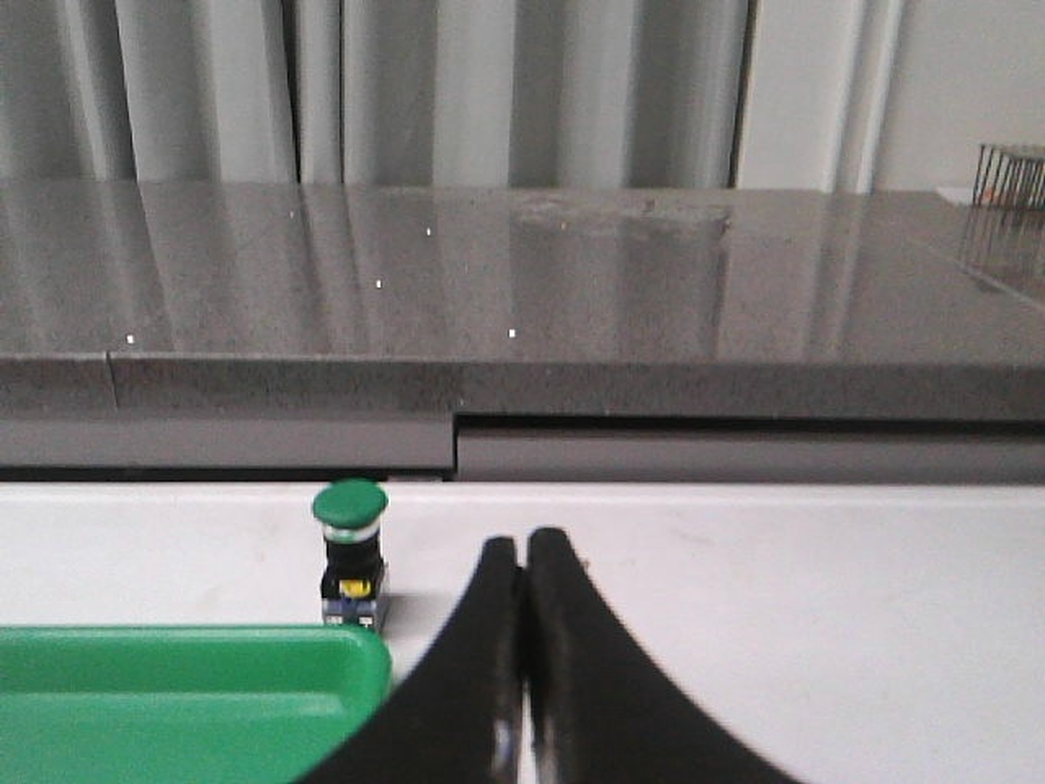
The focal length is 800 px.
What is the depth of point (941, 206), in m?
1.013
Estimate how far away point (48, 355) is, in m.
0.536
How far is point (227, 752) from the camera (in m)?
0.367
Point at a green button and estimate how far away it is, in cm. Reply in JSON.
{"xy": [350, 505], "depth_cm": 41.2}
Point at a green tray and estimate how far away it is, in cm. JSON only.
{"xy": [118, 703], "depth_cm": 39.2}
